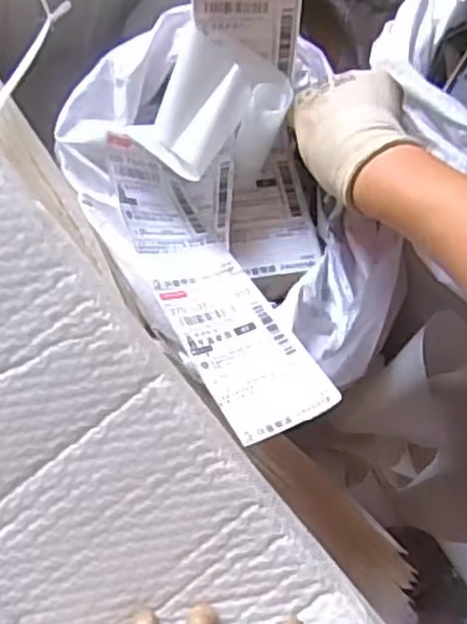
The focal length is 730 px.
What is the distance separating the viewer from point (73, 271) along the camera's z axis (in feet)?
1.442

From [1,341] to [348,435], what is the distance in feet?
0.960

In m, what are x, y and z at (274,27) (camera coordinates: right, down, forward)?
(0.030, -0.202, 0.535)

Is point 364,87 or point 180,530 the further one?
point 364,87

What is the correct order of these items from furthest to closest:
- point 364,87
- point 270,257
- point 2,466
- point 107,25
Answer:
1. point 107,25
2. point 270,257
3. point 364,87
4. point 2,466

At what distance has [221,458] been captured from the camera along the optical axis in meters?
0.443

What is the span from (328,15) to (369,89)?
10.35 inches

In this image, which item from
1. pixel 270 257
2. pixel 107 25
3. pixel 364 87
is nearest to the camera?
pixel 364 87

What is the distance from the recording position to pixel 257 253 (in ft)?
1.849

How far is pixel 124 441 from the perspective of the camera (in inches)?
17.26

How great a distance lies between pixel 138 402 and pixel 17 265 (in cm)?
10.5

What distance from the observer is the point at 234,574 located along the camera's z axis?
1.445ft

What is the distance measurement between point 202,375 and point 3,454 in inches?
5.04

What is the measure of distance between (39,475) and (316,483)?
0.685 ft

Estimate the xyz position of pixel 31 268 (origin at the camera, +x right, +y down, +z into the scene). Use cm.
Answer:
(-11.6, -2.4, 43.6)

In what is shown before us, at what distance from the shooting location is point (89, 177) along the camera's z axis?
0.543 meters

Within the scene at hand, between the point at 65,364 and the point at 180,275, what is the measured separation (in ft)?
0.398

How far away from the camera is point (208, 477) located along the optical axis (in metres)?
0.441

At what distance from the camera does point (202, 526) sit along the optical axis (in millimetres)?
439

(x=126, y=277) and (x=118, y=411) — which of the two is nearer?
(x=118, y=411)

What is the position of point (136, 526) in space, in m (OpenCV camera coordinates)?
(-0.058, 0.129, 0.438)

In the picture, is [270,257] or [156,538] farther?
[270,257]

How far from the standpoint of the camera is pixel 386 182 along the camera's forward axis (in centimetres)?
44.5
